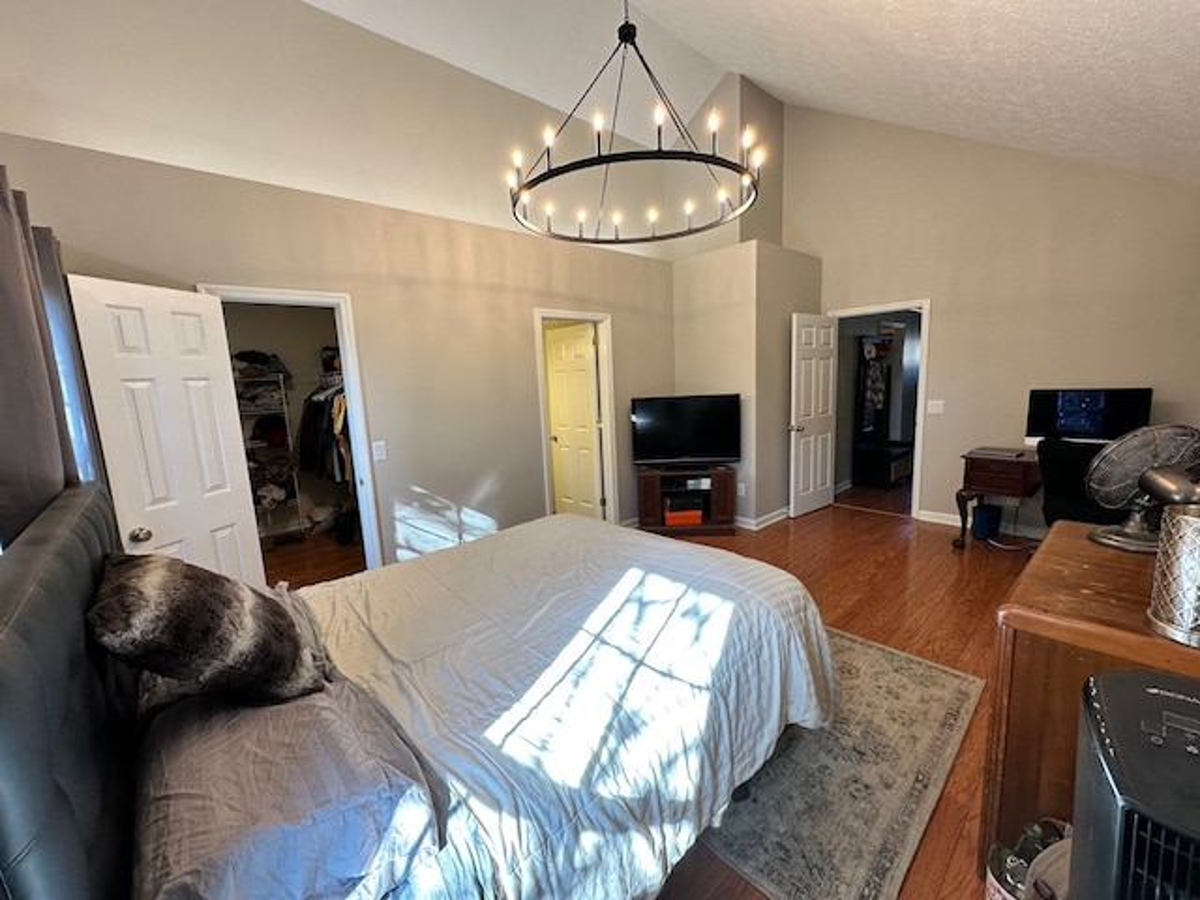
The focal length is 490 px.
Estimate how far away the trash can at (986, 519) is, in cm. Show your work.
Endpoints: (986, 503), (986, 540)
Real size ≈ 29.9 cm
Size in pixels = 540 - 503 = 37 px
Distance = focal length · real size / size in pixels = 490 · 29.9 / 37 = 396.0 cm
